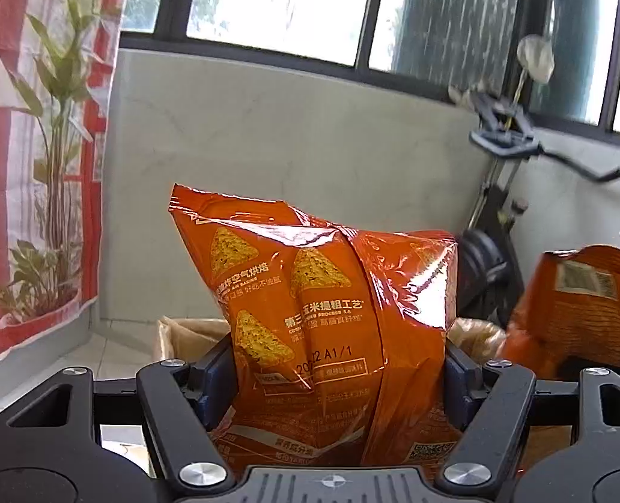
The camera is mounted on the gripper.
Measured point to point, the orange chip bag at pixel 325,305 and the spot at 480,81 are 1.99 m apart.
The camera's distance to the spot at 88,259 comes out to 1.25 m.
Depth comparison of the orange chip bag at pixel 325,305 and the spot at 416,116: the farther is the spot at 416,116.
The real-world distance between the spot at 88,259 and the spot at 163,93 is approximately 0.60 m.
Judging by eye, the spot at 97,8 is 0.99 m from the camera.
